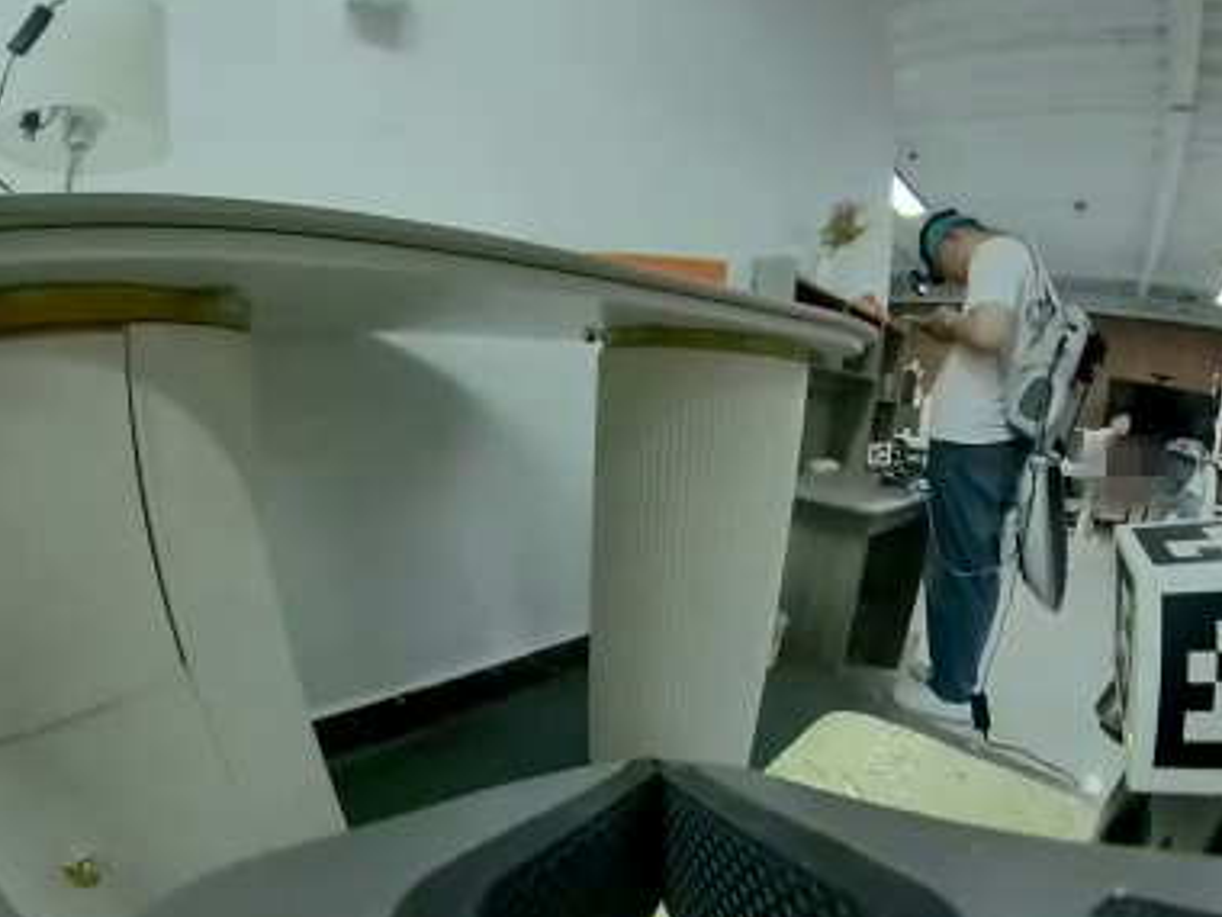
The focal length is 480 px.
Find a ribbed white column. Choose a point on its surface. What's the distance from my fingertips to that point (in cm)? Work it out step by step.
Where the fingertips would meet: at (690, 752), depth ≈ 11.0 cm
Ribbed white column: at (696, 538), depth ≈ 58.2 cm
Ahead = object depth − fingertip depth = 58.2 − 11.0 = 47.2 cm
Right of the fingertips ≈ 3.9 cm
Down from the fingertips ≈ -4.1 cm
Total distance = √(ahead² + right² + down²) = √(47.2² + 3.9² + (-4.1)²) = 47.5 cm
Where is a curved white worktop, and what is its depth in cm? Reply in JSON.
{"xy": [281, 249], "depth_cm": 19.2}
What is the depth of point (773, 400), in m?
0.552
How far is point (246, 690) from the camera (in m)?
0.313
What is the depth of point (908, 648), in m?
1.735
